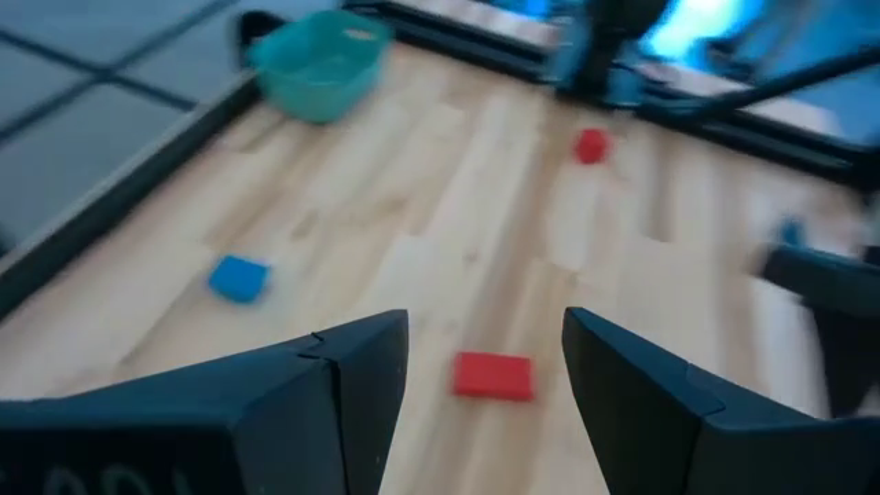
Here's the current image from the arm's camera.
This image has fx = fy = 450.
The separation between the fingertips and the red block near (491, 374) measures 9.7 inches.
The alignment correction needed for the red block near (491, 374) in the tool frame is 1.0 inches right and 5.9 inches down.
